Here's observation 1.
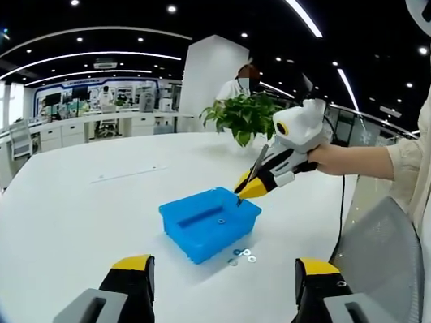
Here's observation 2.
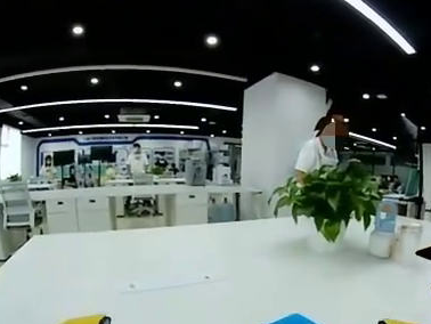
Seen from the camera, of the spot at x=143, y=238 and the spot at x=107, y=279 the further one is the spot at x=143, y=238.
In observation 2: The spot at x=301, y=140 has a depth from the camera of 315 centimeters.
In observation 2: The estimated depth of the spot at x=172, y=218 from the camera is 285 centimeters.
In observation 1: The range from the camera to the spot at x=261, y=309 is 16 centimeters.
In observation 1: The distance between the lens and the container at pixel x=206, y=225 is 33 centimeters.
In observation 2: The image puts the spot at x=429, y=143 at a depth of 373 centimeters.
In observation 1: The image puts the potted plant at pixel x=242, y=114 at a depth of 75 centimeters.
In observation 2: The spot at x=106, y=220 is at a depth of 240 centimeters.
